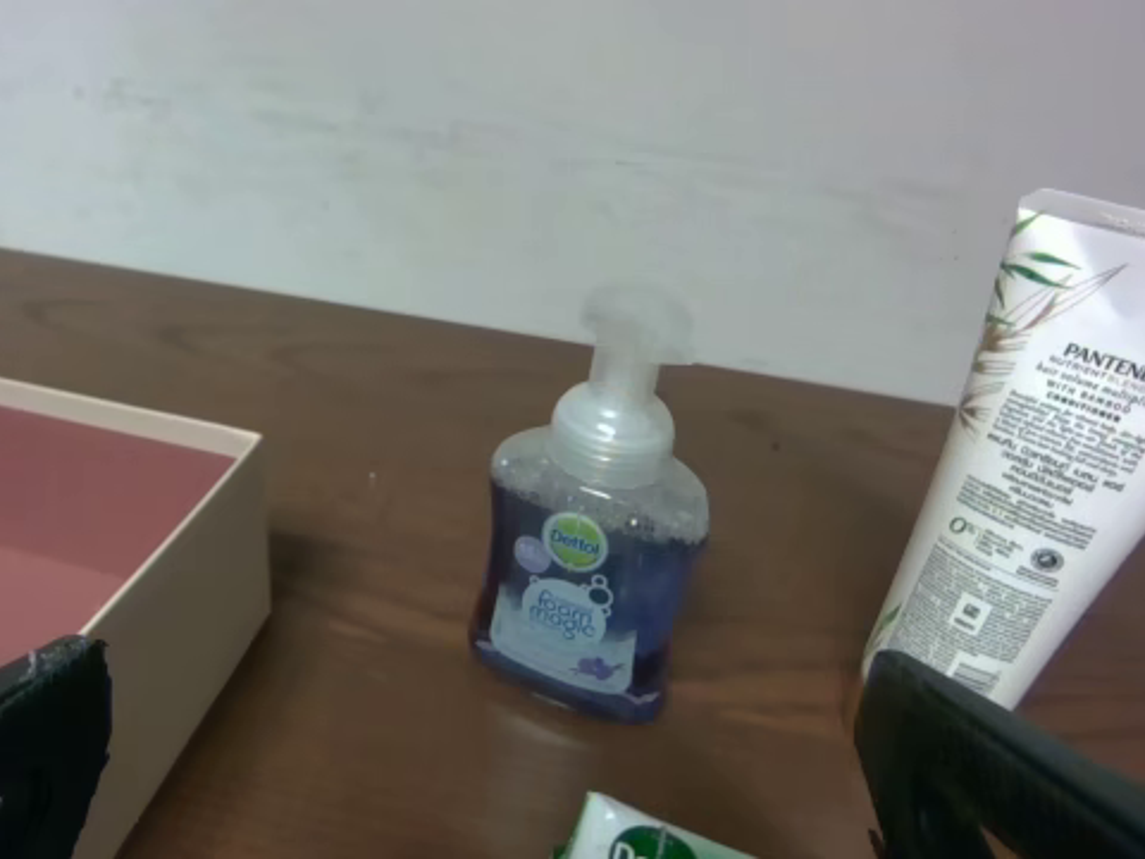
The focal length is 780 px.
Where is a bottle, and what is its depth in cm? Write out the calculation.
Pixel: (602, 504)
Edges: (493, 489), (706, 515)
Span in the image = √((706 − 493)² + (515 − 489)²) = 215 px
Physical span ≈ 7.4 cm
Distance from the camera = focal length × physical span ÷ span in the image = 780 × 7.4 ÷ 215 = 26.8 cm
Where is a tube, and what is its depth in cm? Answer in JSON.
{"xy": [1098, 409], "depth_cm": 22.3}
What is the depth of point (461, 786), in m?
0.274
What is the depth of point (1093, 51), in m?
0.457
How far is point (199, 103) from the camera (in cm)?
59.1
